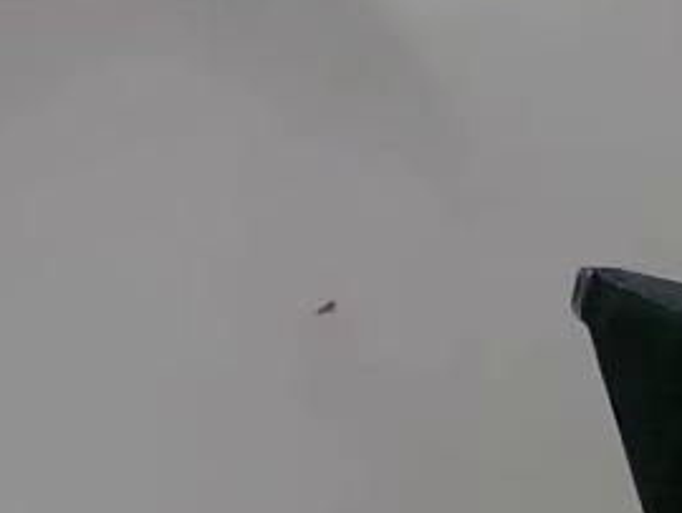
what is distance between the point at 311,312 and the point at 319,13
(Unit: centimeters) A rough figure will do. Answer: Somewhere around 13 centimeters.
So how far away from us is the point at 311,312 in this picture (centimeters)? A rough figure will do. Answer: Looks like 26 centimeters.
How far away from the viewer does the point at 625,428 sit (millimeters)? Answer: 103 millimeters.
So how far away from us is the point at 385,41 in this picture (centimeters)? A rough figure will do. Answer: Roughly 34 centimeters.
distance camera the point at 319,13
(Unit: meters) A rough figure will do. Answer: The camera is 0.35 meters from the point at 319,13.
